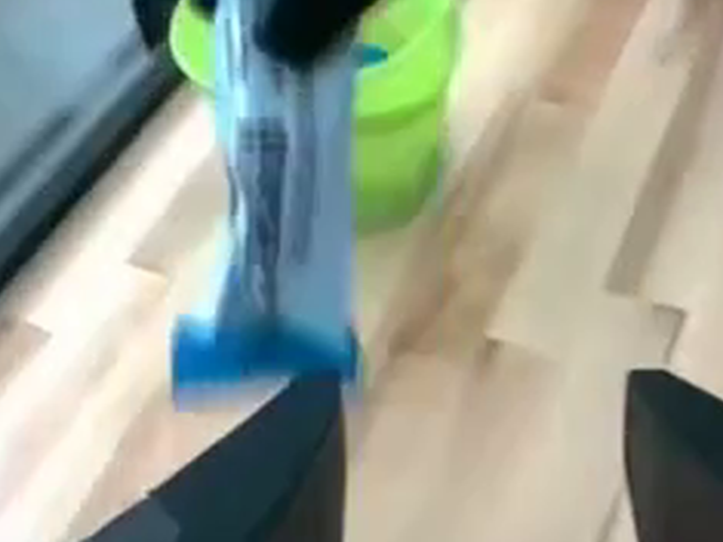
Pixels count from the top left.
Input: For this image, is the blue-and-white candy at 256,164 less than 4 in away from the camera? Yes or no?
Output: no
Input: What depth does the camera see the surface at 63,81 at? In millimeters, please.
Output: about 2214 mm
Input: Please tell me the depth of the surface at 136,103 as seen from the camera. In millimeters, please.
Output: about 647 mm
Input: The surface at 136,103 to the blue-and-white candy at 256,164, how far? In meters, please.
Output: about 0.522 m
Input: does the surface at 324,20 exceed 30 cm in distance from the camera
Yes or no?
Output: no
